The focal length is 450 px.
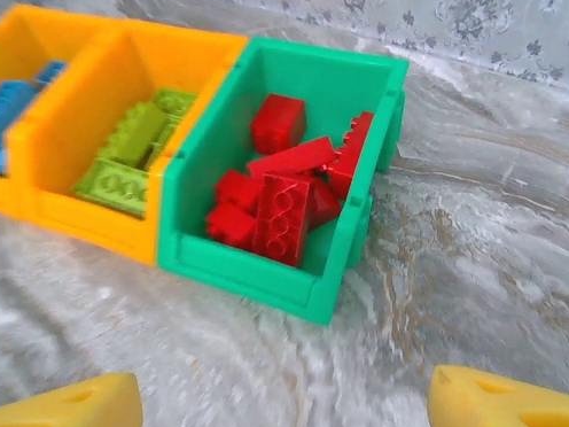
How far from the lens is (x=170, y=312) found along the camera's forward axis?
30.9 cm

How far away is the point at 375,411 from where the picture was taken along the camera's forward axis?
0.852 feet

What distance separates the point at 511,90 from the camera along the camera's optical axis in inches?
15.37

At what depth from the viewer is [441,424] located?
8.8 centimetres

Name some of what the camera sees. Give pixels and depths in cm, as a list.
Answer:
- green bin (289, 261): 29.3 cm

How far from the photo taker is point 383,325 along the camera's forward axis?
0.288 meters

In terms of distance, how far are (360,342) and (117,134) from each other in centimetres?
25.0

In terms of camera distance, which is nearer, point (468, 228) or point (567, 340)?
point (567, 340)

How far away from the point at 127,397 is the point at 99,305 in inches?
10.00

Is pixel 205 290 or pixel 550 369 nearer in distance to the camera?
pixel 550 369

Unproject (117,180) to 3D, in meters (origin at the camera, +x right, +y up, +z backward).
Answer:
(-0.125, 0.024, -0.334)

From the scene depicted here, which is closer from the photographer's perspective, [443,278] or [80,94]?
[443,278]

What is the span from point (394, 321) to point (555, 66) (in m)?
0.282

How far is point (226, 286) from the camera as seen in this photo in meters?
0.280

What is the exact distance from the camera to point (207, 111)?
301 mm

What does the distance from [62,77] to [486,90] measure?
0.351 metres

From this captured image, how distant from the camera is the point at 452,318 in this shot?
286 millimetres

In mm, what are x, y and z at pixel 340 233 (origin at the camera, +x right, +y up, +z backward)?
(30, -11, -243)
